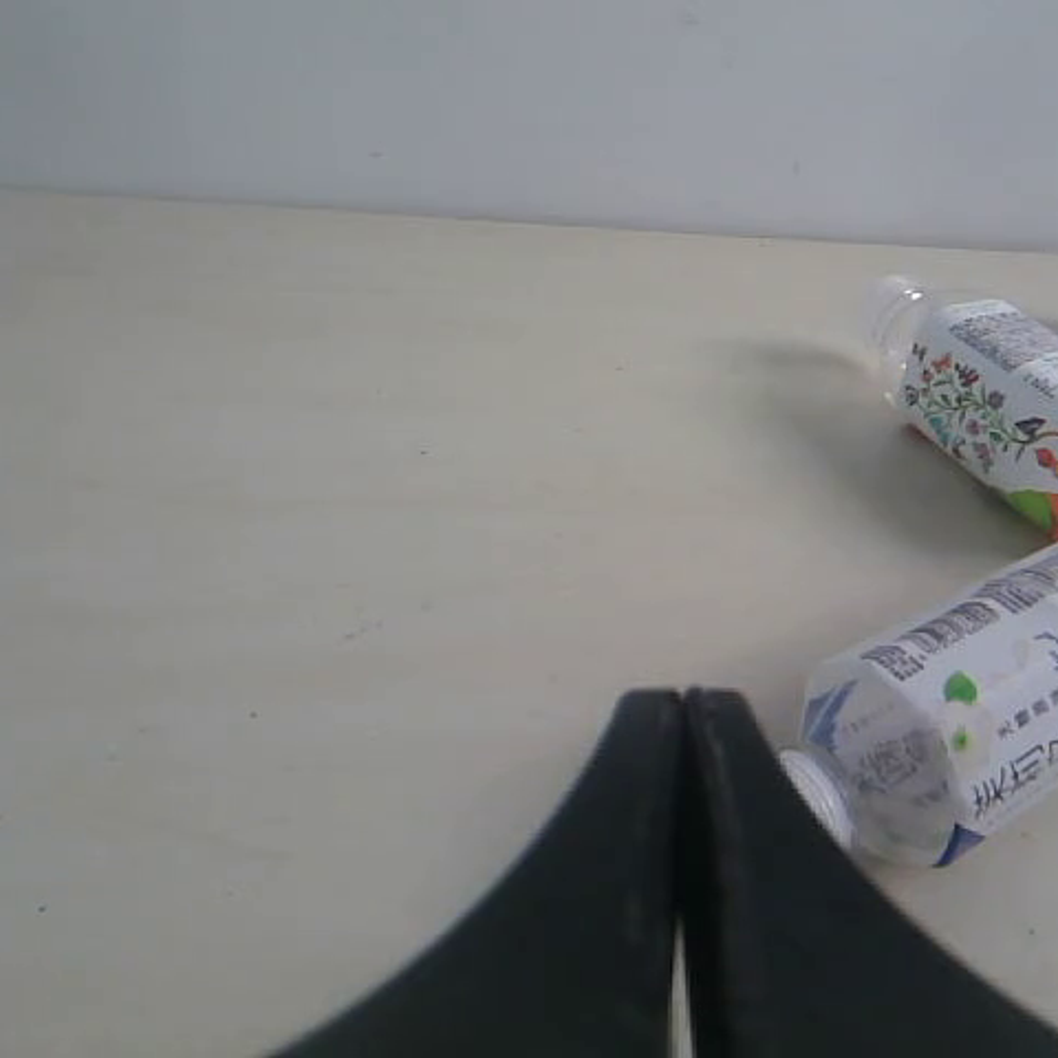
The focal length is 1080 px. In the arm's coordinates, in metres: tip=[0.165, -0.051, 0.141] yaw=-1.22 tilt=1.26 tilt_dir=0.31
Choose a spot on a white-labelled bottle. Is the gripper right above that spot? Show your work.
White-labelled bottle: pixel (1041, 675)
Going straight down, the gripper lands: below the picture
Offset right in the picture ≈ 0.116 m
Offset up in the picture ≈ 0.132 m
Picture right, in the arm's axes = (cos(yaw), sin(yaw)) = (cos(-1.22), sin(-1.22)) = (0.344, -0.939)
Picture up, in the arm's axes = (-sin(yaw), cos(yaw)) = (0.939, 0.344)
Move = offset right × picture right + offset up × picture up = 0.116 × (0.344, -0.939) + 0.132 × (0.939, 0.344) = (0.164, -0.064) m
Target = tip + move = (0.165, -0.051) + (0.164, -0.064) = (0.329, -0.115) m
Length of the move = √(0.164² + (-0.064)²) = 0.176 m
Lined up (within 0.02 m)? 0.176 ≥ 0.02, so no
